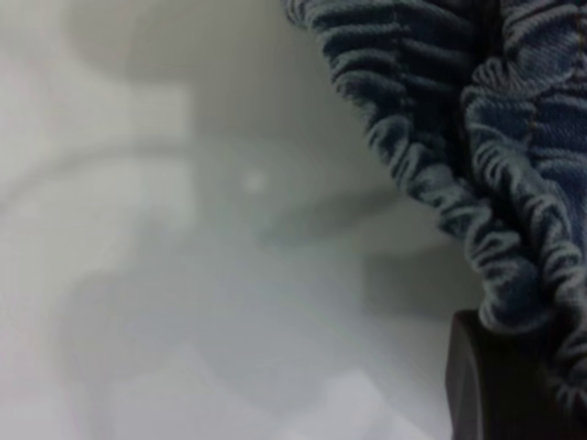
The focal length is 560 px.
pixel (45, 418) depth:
256 mm
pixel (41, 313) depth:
250 mm
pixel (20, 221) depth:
244 mm
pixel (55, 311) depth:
251 mm
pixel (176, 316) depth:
258 mm
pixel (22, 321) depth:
249 mm
